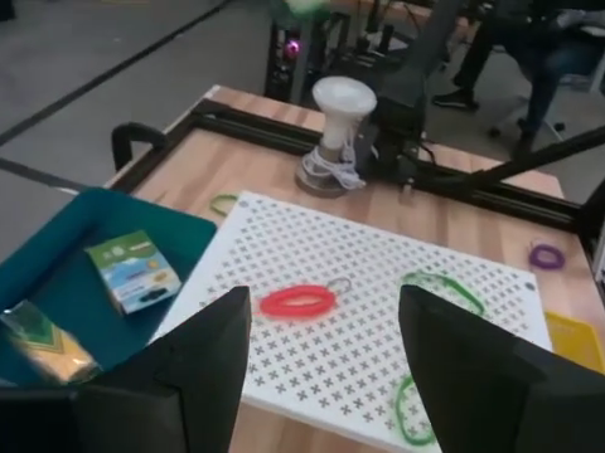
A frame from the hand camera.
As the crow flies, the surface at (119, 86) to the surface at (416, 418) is 2.90 m.
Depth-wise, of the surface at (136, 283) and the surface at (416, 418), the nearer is the surface at (416, 418).
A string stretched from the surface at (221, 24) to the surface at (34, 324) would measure 4.01 m.
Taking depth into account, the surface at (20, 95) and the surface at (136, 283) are 2.59 m apart.
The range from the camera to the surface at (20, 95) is 2.40 m.
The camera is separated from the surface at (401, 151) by 0.72 m.
